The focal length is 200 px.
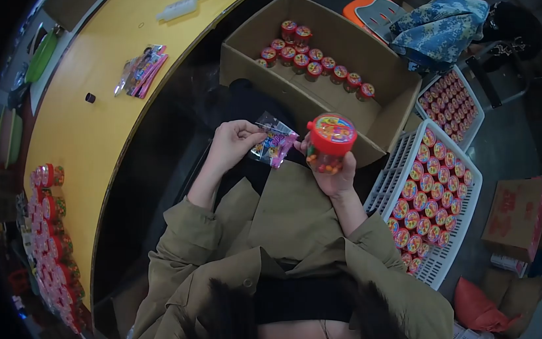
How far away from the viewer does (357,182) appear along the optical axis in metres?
0.858

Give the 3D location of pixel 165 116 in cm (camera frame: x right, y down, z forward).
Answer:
(-44.9, -21.9, 75.3)

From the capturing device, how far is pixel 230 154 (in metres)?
0.331

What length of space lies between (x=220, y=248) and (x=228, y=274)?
221mm

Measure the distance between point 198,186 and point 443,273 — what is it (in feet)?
2.773

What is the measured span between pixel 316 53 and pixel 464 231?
97.6cm

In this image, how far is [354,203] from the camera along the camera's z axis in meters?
0.348

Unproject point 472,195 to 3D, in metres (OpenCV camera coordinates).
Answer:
(0.802, 0.102, 0.501)

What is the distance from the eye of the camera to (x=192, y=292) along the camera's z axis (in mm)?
174

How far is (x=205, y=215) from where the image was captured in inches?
13.30

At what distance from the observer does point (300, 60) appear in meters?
0.767

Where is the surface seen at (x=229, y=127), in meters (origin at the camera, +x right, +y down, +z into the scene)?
(-0.072, -0.072, 0.340)

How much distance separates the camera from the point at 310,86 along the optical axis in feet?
2.785

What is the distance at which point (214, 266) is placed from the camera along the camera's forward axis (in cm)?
20.2

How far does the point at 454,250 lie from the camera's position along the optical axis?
475 millimetres

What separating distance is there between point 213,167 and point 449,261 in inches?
33.10
